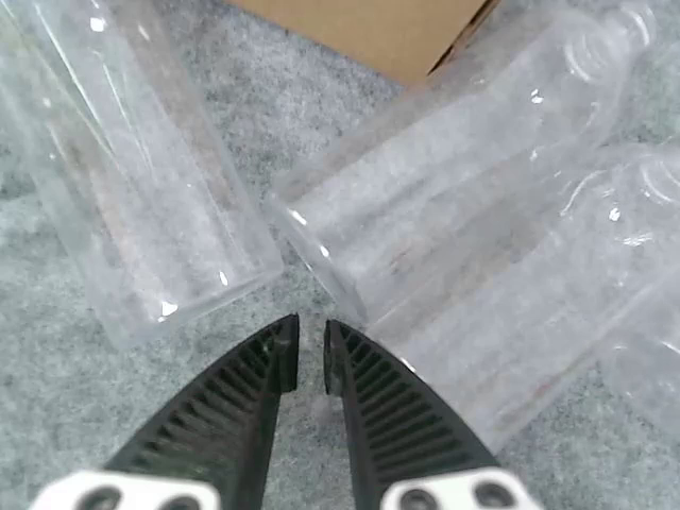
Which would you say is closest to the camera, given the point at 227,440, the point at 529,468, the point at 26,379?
the point at 227,440

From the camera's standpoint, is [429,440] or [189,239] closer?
[429,440]

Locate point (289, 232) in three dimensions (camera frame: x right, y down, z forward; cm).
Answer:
(-1.6, -0.6, 13.0)

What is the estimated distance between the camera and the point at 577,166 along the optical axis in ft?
0.468

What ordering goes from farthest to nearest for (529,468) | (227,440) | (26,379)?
(529,468) > (26,379) > (227,440)

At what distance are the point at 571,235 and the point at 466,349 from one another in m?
0.049

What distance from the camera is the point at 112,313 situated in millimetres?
127

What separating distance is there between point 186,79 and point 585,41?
12.1 centimetres

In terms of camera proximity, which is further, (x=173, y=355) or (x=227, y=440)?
(x=173, y=355)

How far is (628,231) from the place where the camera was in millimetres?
148

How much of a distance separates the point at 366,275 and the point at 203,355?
1.97 inches

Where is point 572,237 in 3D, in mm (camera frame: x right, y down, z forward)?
(67, -6, 145)

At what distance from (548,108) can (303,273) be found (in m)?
0.089

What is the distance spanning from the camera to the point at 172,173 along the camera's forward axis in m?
0.134

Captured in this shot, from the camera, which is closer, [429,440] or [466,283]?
[429,440]

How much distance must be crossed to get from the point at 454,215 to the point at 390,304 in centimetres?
3.2

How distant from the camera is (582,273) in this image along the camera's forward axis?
14.6 centimetres

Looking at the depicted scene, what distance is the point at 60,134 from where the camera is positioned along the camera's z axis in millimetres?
129

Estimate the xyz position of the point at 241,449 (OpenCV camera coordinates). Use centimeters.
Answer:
(-1.9, 3.4, 8.5)

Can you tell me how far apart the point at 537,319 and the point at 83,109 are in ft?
0.463

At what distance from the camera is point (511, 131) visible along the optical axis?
14.2 centimetres

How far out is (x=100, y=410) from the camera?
124 mm

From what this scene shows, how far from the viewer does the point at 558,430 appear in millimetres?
144
